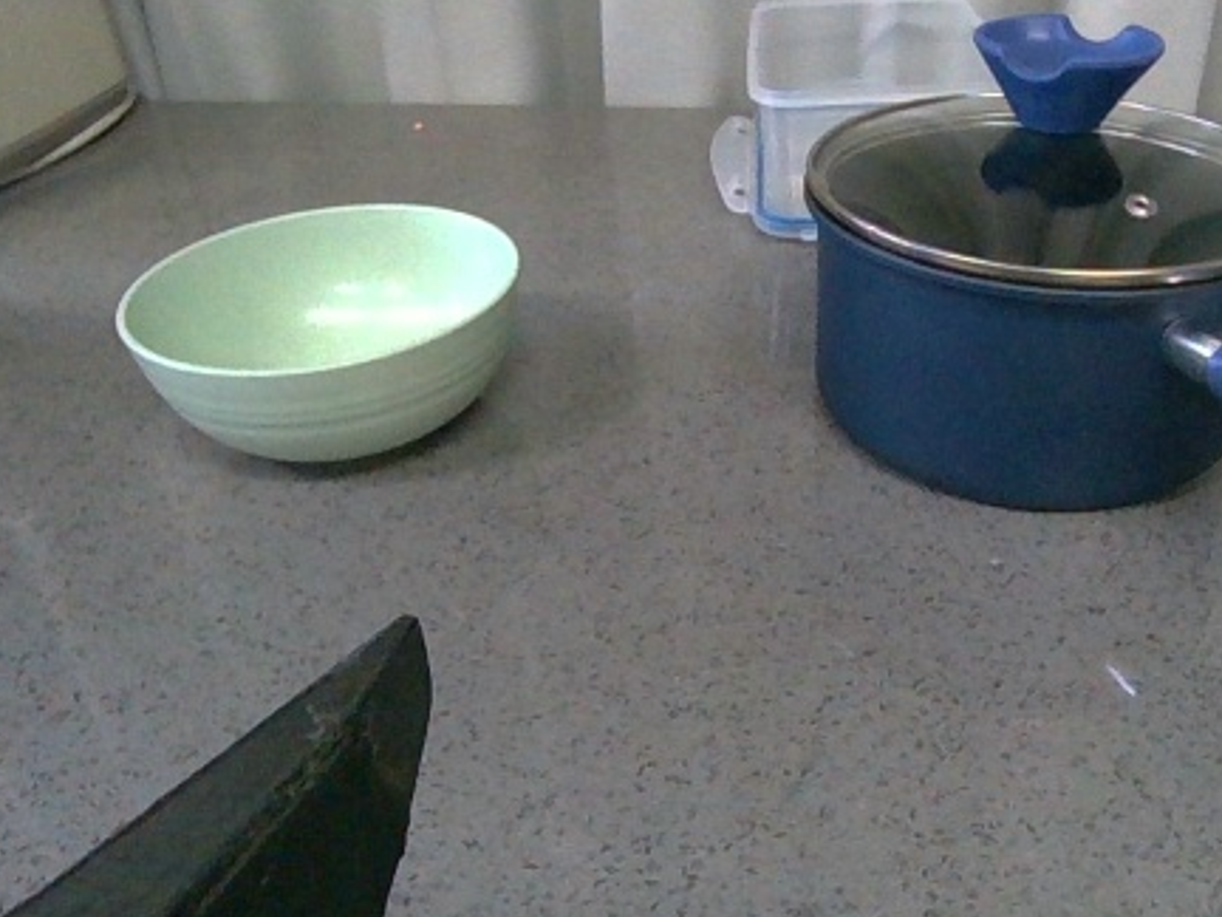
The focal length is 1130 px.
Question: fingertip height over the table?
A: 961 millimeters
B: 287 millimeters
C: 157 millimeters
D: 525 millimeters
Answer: C

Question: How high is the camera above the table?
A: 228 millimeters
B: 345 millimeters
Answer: A

